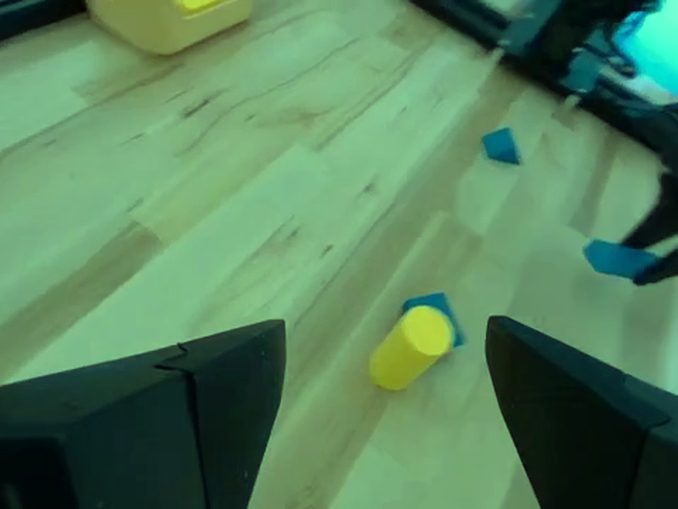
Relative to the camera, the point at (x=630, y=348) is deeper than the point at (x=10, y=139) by 51 mm.
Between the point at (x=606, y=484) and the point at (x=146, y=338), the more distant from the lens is the point at (x=146, y=338).
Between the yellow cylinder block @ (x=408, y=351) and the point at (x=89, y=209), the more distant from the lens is the point at (x=89, y=209).
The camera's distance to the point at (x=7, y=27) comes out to 364 mm.
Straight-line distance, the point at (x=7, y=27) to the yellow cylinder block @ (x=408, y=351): 398 mm.
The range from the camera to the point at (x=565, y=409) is 72 mm.
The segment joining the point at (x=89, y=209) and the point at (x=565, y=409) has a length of 311 mm.
